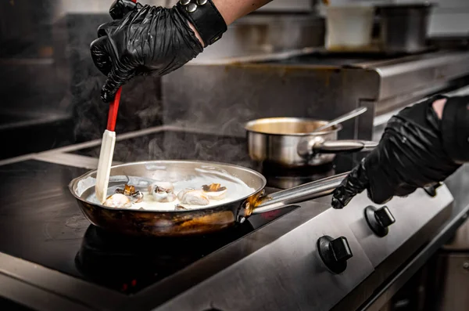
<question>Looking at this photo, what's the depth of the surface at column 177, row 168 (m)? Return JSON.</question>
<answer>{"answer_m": 1.281}</answer>
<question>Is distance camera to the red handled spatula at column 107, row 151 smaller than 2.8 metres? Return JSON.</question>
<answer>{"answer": true}</answer>
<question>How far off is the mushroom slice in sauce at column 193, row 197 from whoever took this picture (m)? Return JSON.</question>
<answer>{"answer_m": 1.132}</answer>
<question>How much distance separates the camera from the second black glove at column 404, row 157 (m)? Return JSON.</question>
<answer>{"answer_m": 1.025}</answer>
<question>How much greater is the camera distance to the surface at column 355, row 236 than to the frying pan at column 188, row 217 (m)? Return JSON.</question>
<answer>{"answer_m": 0.188}</answer>
